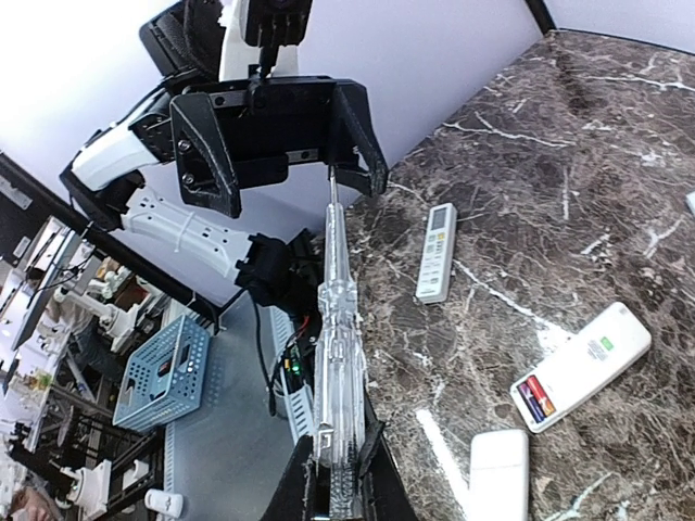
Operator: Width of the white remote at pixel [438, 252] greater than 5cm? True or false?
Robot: false
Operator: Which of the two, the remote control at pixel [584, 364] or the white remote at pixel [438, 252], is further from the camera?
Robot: the white remote
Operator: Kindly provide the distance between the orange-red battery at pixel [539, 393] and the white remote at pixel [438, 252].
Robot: 23cm
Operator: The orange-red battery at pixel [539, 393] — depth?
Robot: 29cm
